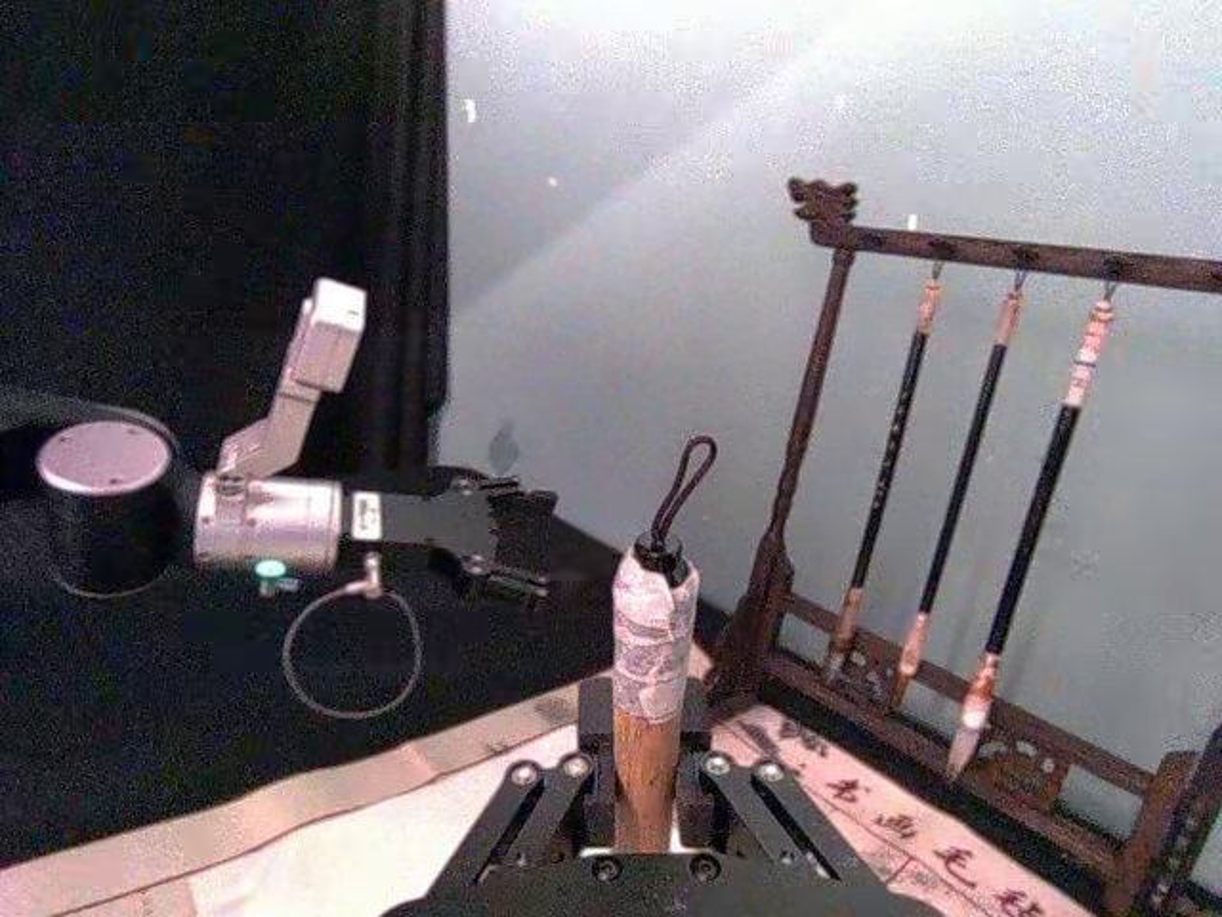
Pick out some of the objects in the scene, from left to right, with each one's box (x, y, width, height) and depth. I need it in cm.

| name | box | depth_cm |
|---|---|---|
| black curtain | [0, 0, 447, 474] | 84.8 |
| dark wooden brush rack | [708, 180, 514, 735] | 40.3 |
| calligraphy brush | [947, 283, 168, 498] | 40.2 |

